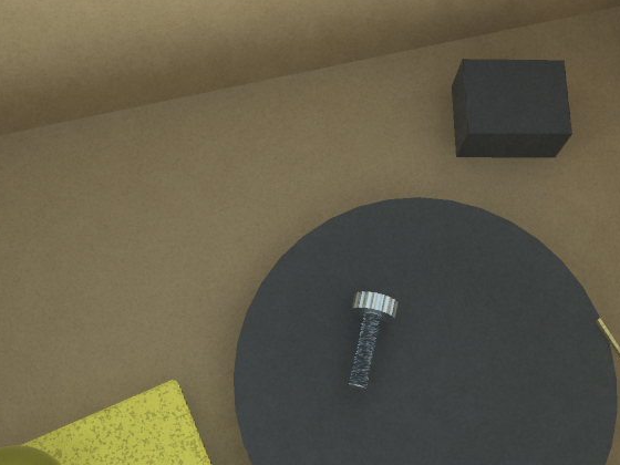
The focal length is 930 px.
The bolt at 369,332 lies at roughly 23.0 in from the camera.
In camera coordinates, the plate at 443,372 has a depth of 23.5 in.
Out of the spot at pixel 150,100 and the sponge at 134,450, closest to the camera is the sponge at 134,450.
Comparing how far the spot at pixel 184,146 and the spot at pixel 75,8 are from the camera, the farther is the spot at pixel 184,146.
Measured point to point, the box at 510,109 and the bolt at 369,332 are 7.0 in apart.
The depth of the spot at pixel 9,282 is 24.0 in.
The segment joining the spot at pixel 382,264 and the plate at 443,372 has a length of 3.2 in.
